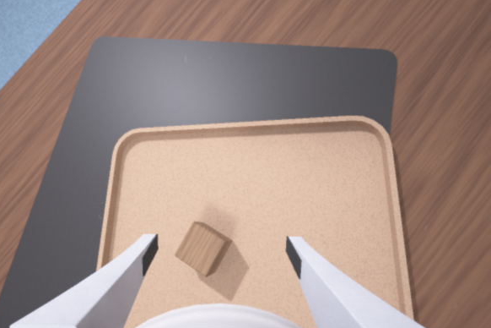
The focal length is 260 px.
- gripper cam: up or down to line up with the block?
- down
- gripper cam: up or down to line up with pixel (302, 24)?
- up
- gripper cam: up or down to line up with pixel (428, 309)?
- down
- gripper cam: up or down to line up with pixel (126, 245)?
- down
- is the block more right than the gripper fingers
Write 1 for yes and 0 for no.
- 0
- Is the tray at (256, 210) left or right of the gripper, and by how much in m?
- right by 0.038 m
- Horizontally speaking, is pixel (126, 245) right of the tool tip? Write 1 for yes and 0 for no.
- 0
